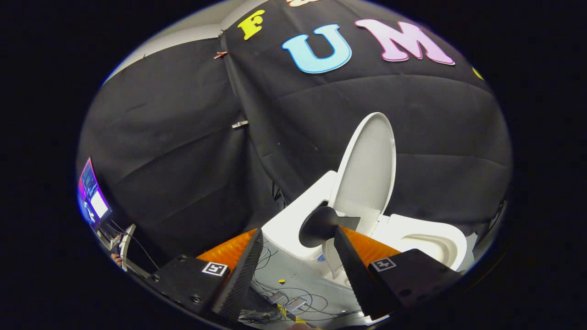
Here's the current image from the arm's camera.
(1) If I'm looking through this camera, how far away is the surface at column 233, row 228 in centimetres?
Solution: around 106.9 centimeters
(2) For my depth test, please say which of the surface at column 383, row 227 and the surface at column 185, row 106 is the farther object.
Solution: the surface at column 185, row 106
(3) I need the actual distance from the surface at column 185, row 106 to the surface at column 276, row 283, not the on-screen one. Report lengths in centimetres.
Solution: around 138.4 centimeters
